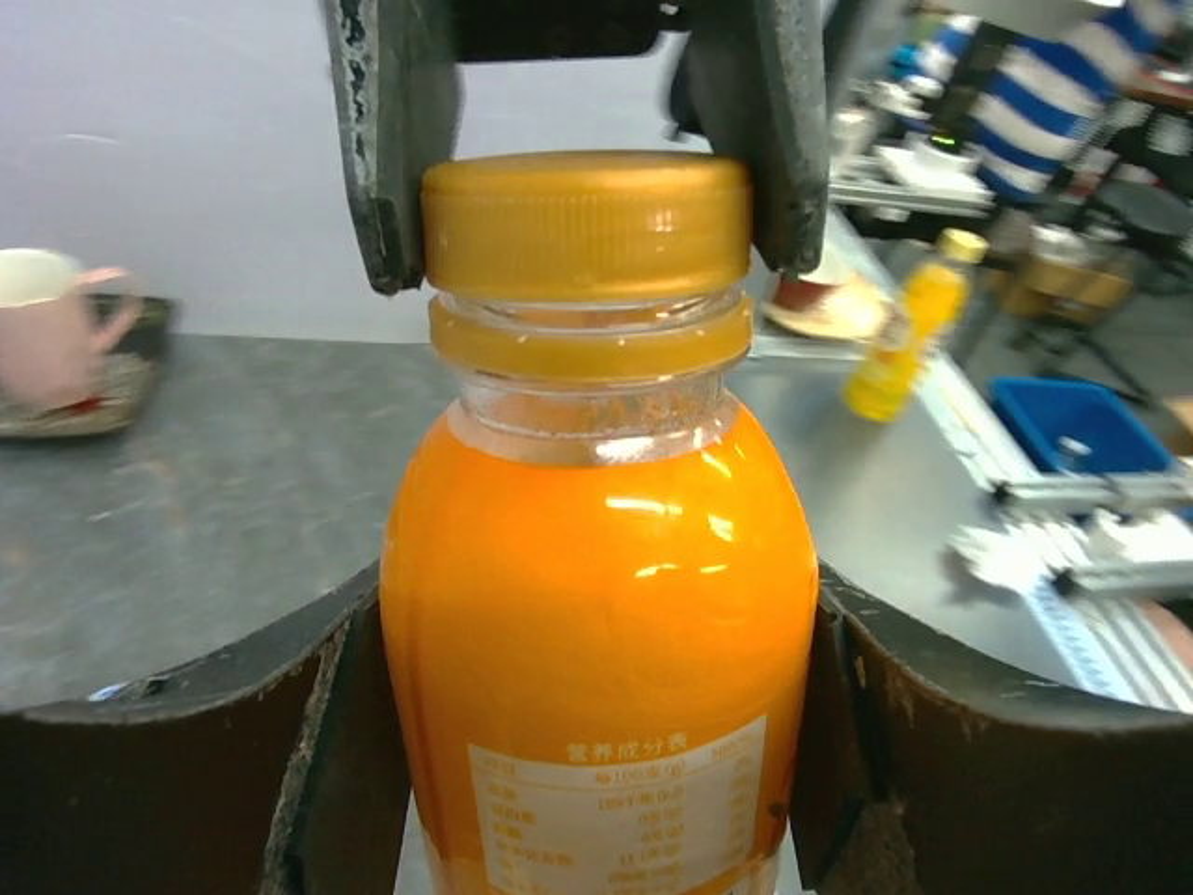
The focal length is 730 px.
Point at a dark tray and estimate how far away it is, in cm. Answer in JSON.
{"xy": [131, 373], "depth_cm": 64.4}
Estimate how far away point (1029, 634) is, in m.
0.654
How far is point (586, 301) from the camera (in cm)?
7.9
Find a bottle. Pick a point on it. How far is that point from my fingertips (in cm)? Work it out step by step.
Where the fingertips would meet: at (599, 541), depth ≈ 14.9 cm
Bottle: at (599, 558), depth ≈ 8.1 cm
Forward = object depth − fingertip depth = 8.1 − 14.9 = -6.8 cm
Right of the fingertips ≈ 0.1 cm
Down from the fingertips ≈ -0.7 cm
Distance = √(forward² + right² + down²) = √((-6.8)² + 0.1² + (-0.7)²) = 6.8 cm
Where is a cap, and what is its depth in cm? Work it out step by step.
Position in the image: (545, 224)
Edges: (425, 226), (750, 226)
Span in the image = 750 − 425 = 325 px
Actual span ≈ 3.7 cm
Distance = focal length × actual span ÷ span in the image = 730 × 3.7 ÷ 325 = 8.3 cm
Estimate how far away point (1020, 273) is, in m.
2.688
